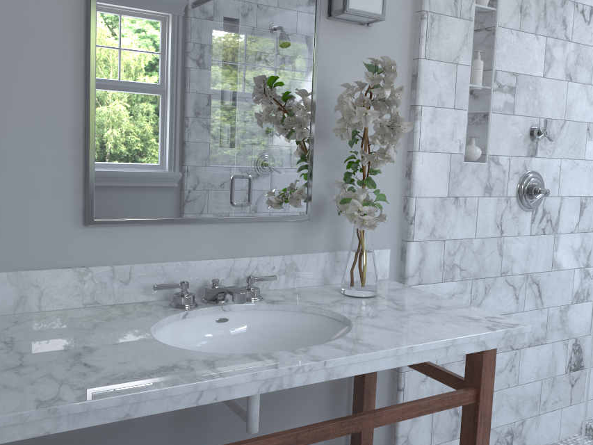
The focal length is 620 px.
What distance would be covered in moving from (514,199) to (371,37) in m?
3.00

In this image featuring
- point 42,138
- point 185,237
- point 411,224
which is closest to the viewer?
point 42,138

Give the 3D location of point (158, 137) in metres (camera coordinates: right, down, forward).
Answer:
(-0.38, -0.24, 1.71)

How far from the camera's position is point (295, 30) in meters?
1.88

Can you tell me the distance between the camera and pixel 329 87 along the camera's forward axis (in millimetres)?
2002

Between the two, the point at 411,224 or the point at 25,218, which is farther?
the point at 411,224

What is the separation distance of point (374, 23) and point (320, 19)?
0.21 meters

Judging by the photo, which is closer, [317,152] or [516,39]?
[317,152]

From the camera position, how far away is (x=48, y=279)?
1.62 m

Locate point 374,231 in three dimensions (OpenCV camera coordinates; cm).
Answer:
(28, 3, 217)

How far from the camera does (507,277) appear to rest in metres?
4.47

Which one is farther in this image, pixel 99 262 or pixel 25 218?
pixel 99 262

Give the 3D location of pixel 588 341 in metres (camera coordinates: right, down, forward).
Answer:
(2.04, 0.83, 4.28)

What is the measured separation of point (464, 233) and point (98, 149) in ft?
11.8

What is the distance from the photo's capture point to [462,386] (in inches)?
68.1

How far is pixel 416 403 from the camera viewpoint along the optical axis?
1.56 metres

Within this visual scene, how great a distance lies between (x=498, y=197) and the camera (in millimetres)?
4713

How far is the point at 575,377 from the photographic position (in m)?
4.22

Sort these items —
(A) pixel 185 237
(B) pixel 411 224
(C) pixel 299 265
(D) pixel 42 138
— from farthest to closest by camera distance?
(B) pixel 411 224, (C) pixel 299 265, (A) pixel 185 237, (D) pixel 42 138

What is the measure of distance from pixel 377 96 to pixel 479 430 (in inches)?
37.7

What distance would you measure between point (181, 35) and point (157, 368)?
3.05ft

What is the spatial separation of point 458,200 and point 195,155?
3.45m

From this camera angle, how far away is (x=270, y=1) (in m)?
1.83
